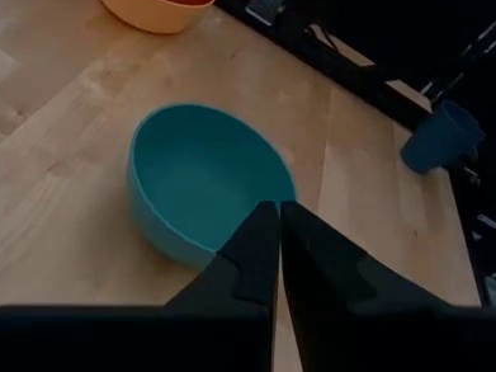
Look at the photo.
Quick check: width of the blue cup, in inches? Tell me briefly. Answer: I'd estimate 2.8 in.
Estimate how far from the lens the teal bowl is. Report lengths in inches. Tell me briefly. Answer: I'd estimate 15.4 in.
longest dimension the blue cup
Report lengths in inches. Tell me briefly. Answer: 4.8 in.
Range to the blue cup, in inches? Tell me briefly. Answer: It's about 23.7 in away.
